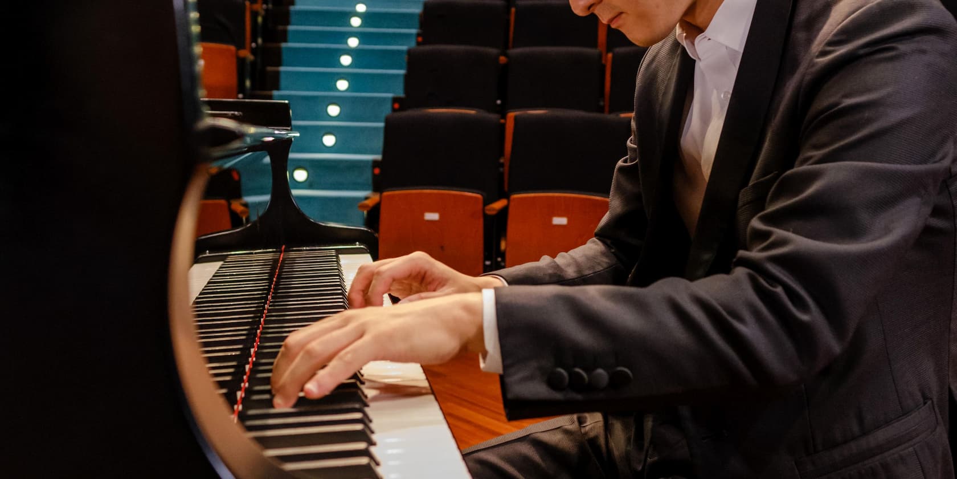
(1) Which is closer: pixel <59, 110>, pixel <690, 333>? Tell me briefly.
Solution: Pixel <59, 110>.
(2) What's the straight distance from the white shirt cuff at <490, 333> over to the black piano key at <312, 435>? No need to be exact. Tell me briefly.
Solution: Looks like 15 cm.
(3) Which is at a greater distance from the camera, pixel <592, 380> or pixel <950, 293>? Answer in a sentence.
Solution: It's pixel <950, 293>.
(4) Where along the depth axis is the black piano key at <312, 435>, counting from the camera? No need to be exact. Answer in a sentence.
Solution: It's 80 cm away.
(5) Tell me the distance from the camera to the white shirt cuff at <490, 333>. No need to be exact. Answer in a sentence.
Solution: Its depth is about 82 cm.
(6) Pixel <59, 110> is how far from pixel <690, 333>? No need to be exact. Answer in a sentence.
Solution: It comes to 47 cm.
